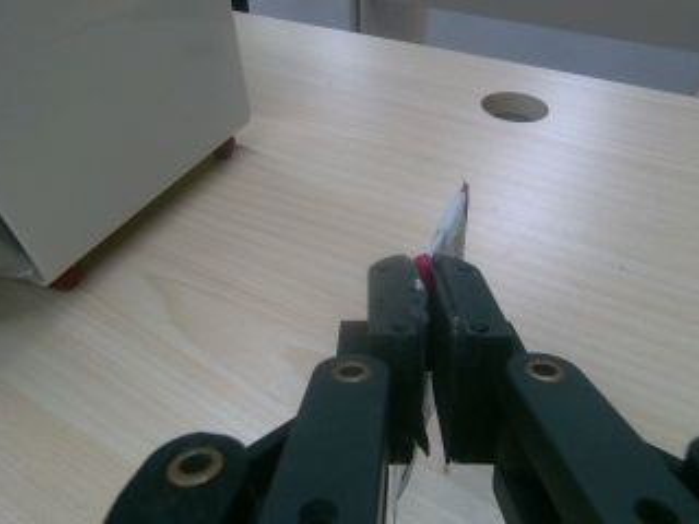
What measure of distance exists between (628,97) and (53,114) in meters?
0.373

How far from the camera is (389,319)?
0.272ft

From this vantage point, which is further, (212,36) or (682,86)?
(682,86)

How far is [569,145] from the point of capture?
0.304 m

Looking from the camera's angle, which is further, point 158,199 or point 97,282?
point 158,199

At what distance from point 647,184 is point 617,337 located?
12.5 cm

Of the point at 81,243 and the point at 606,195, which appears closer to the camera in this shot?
the point at 81,243

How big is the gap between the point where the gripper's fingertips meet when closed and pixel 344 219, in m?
0.148

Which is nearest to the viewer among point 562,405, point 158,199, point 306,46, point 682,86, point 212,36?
point 562,405

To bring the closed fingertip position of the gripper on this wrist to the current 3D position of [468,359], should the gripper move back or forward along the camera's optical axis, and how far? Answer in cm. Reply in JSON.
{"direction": "back", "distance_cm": 3.8}

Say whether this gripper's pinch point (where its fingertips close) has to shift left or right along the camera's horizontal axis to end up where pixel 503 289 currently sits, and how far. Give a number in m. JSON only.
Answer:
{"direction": "right", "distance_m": 0.057}

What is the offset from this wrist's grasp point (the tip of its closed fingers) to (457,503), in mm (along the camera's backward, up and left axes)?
(-40, -72, -20)

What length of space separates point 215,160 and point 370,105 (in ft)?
0.396

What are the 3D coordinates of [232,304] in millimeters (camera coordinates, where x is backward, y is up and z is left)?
(-216, -19, 52)

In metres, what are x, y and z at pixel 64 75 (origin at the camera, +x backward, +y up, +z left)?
(-0.182, 0.070, 0.106)

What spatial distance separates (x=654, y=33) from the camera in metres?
1.214

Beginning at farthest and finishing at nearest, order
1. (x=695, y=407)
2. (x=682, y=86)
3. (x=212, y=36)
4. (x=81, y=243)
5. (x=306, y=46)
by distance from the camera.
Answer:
1. (x=682, y=86)
2. (x=306, y=46)
3. (x=212, y=36)
4. (x=81, y=243)
5. (x=695, y=407)

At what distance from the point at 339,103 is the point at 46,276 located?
22.7 centimetres

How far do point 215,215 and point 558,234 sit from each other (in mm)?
183

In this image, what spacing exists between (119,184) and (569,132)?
27.7cm

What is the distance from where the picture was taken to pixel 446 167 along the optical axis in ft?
0.944

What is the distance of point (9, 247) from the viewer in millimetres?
190

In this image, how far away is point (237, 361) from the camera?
7.64 inches

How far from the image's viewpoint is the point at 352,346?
0.086 m

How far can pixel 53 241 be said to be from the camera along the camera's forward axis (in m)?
0.199

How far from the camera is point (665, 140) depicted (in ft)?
1.004

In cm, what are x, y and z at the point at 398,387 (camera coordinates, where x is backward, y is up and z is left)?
(-7.8, -2.1, -0.8)
